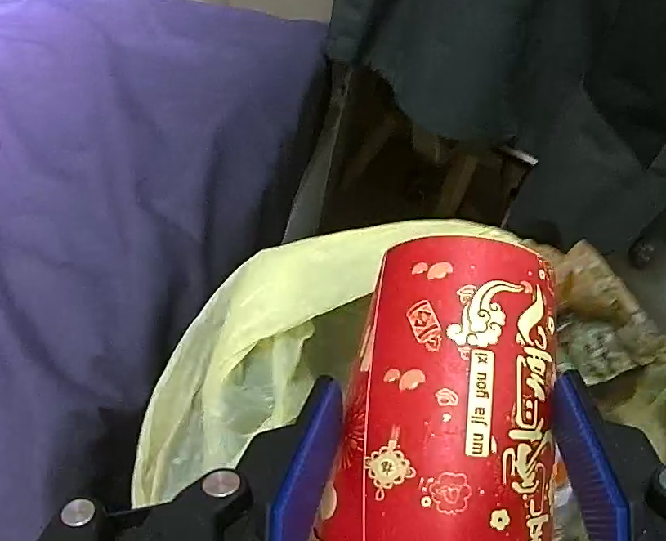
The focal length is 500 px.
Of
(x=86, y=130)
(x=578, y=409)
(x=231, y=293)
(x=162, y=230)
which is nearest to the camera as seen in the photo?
(x=578, y=409)

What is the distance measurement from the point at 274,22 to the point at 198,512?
625mm

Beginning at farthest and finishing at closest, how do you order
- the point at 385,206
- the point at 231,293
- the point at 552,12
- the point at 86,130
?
the point at 385,206 → the point at 552,12 → the point at 86,130 → the point at 231,293

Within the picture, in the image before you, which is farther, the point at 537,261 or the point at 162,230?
the point at 162,230

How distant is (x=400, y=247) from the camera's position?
0.128m

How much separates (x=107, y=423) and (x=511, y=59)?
477mm

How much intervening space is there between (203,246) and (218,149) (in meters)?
0.092

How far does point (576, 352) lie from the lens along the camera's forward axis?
23.9cm

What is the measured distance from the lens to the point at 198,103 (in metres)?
0.405

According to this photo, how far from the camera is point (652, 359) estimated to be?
0.694 ft

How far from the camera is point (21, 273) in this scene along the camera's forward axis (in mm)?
257

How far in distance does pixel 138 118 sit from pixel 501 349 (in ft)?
1.192

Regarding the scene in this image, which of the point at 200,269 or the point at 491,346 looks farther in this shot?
the point at 200,269

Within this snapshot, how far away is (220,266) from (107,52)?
0.314m

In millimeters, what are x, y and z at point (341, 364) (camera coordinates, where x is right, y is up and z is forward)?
(3, -41, 215)

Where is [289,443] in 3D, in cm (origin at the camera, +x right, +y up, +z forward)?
(-0.9, -3.4, 9.4)

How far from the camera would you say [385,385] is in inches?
4.41

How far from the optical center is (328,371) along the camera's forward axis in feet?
0.678

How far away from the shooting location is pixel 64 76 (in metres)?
0.417

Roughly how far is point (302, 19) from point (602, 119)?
0.434 meters

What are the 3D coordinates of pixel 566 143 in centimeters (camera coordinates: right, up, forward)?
(22.8, 12.8, 44.6)

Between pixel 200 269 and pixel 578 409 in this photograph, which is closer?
pixel 578 409

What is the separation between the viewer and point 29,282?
25.4 centimetres
